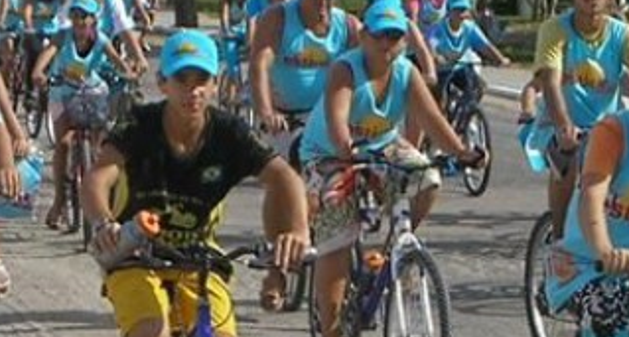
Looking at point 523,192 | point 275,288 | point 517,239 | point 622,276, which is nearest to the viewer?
point 622,276

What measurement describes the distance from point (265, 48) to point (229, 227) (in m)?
3.98

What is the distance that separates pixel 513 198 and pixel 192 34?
10.3m

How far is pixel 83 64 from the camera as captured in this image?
46.7 feet

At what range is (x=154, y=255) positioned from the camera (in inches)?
241

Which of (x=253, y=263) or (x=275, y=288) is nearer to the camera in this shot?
(x=253, y=263)

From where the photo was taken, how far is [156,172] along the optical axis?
6506 millimetres

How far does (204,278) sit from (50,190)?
37.0ft

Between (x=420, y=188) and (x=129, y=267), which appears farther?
(x=420, y=188)

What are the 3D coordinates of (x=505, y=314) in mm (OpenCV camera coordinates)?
(1124, 858, 11262)

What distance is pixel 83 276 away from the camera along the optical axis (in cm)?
1268

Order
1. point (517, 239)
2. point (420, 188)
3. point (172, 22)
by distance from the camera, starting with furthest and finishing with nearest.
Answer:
point (172, 22), point (517, 239), point (420, 188)

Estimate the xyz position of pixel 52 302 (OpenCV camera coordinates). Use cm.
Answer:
(-161, 82, 1172)

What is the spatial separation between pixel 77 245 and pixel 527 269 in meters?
4.76

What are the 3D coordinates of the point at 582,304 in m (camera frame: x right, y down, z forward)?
(0.85, 0.43, 6.10)

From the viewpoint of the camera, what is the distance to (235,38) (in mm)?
23527

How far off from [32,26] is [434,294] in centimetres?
1114

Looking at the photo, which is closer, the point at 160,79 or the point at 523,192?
the point at 160,79

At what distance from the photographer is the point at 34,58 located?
63.4ft

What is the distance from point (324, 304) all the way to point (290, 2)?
283cm

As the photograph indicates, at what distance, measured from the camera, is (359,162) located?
29.3 feet

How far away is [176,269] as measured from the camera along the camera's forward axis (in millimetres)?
6160

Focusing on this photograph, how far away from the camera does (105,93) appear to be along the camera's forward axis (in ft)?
46.1
